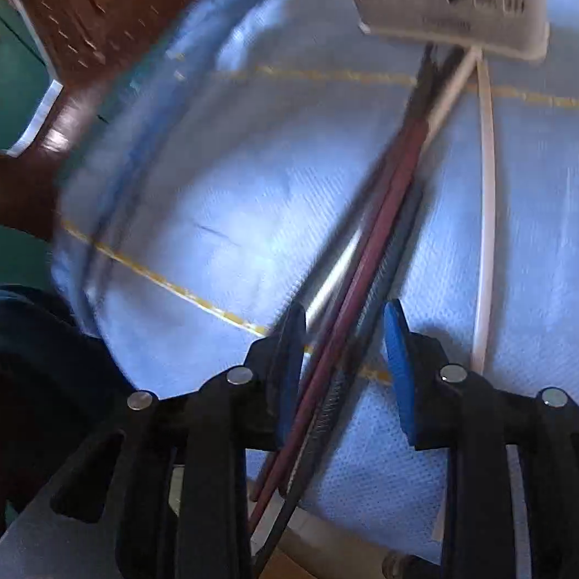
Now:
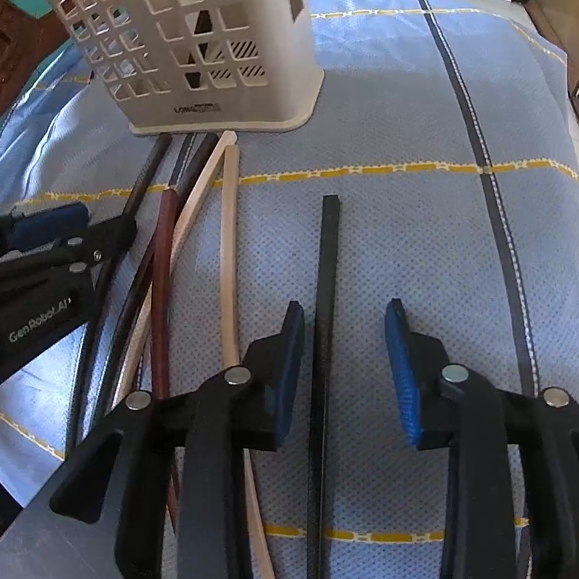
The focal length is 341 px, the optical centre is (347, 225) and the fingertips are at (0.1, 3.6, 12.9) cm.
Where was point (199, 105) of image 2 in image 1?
[451, 19]
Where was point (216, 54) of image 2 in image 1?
out of view
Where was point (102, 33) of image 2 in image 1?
out of view
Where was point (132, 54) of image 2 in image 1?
out of view
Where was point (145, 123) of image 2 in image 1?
[380, 25]
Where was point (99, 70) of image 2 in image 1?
out of view
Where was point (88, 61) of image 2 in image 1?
out of view
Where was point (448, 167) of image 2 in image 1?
out of view
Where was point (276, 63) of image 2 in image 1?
out of view
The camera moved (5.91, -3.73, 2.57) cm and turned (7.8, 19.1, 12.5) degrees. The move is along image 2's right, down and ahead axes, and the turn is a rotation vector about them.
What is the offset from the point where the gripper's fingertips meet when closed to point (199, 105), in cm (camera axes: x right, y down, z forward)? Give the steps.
In image 1: (451, 19)
Lens distortion: too large to triangulate
Depth by eye ≈ 17.3 cm
Right of the camera ≈ -8.4 cm
Down from the camera ≈ -6.9 cm
Offset = (right, down, depth) − fingertips = (-8.4, -6.9, 17.3) − (0.1, 3.6, 12.9) = (-8.5, -10.5, 4.4) cm
Would the fingertips close on that exact spot? no
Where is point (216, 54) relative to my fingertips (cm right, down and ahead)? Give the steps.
In image 1: out of view, so can't triangulate
Depth by eye ≈ 14.3 cm
Right of the camera ≈ -6.4 cm
Down from the camera ≈ -8.4 cm
Offset = (right, down, depth) − fingertips = (-6.4, -8.4, 14.3) − (0.1, 3.6, 12.9) = (-6.5, -12.0, 1.4) cm
Would the fingertips close on that exact spot? no
